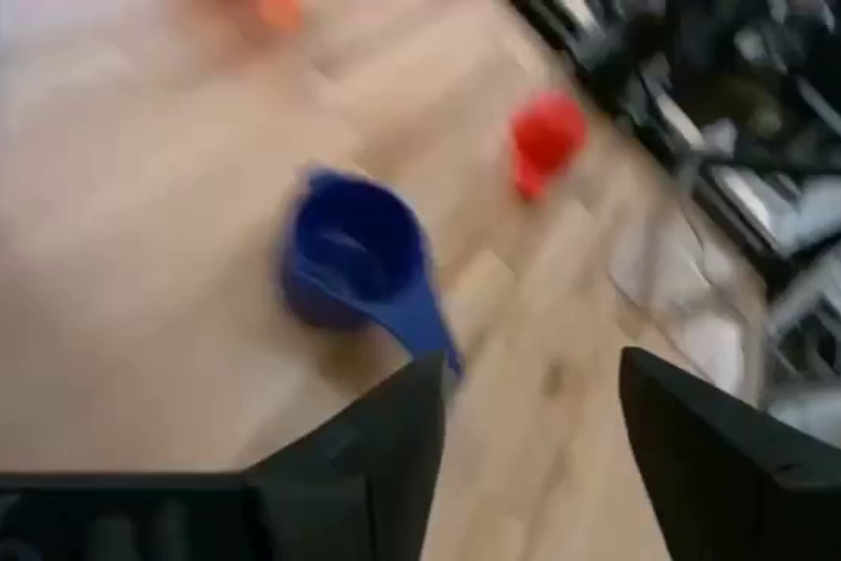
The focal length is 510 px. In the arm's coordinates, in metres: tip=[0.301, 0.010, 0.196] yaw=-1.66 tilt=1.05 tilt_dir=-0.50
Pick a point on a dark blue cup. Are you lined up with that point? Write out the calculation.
Dark blue cup: pixel (357, 282)
Where the gripper would land if lowered straight down: (279, 506)
Error right in the image ~ 0.013 m
Error up in the image ~ 0.127 m
Image right, in the arm's axes = (cos(yaw), sin(yaw)) = (cos(-1.66), sin(-1.66)) = (-0.089, -0.996)
Image up, in the arm's axes = (-sin(yaw), cos(yaw)) = (0.996, -0.089)
Move = error right * image right + error up * image up = 0.013 * (-0.089, -0.996) + 0.127 * (0.996, -0.089) = (0.125, -0.024) m
New position = tip + move = (0.301, 0.010) + (0.125, -0.024) = (0.426, -0.014) m
Length of the move = sqrt(0.125**2 + (-0.024)**2) = 0.127 m
Lined up (within 0.02 m)? 0.127 >= 0.02, so no
